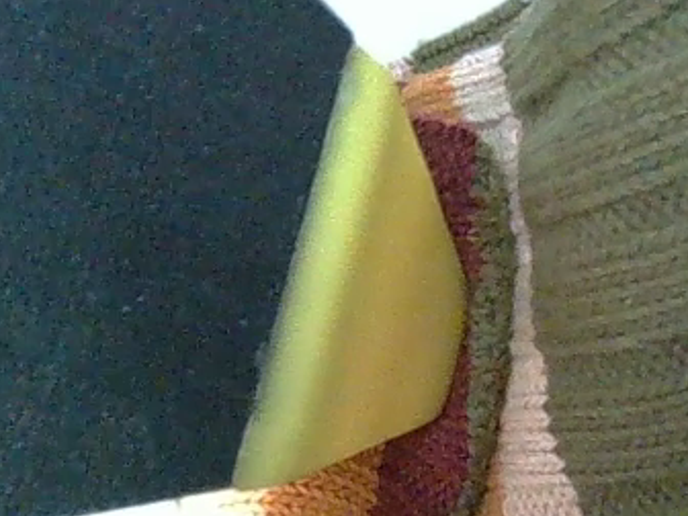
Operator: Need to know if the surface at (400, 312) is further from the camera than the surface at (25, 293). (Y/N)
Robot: Y
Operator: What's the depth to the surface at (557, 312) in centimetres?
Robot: About 8.3 centimeters.
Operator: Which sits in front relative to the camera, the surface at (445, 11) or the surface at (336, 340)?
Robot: The surface at (336, 340) is closest.
